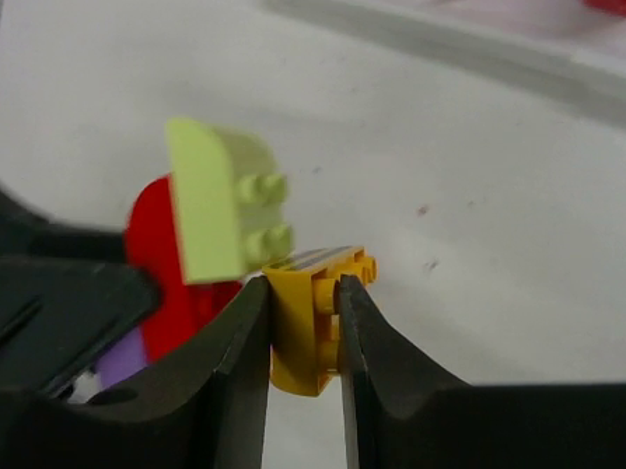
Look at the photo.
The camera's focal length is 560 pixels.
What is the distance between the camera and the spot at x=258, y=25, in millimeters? around 344 millimeters
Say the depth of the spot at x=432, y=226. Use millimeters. around 267 millimeters
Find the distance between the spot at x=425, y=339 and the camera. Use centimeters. around 26.7 centimeters
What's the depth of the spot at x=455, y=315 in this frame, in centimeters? around 25.7 centimeters
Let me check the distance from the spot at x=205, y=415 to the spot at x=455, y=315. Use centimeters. around 20.0 centimeters
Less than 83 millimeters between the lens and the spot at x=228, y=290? no
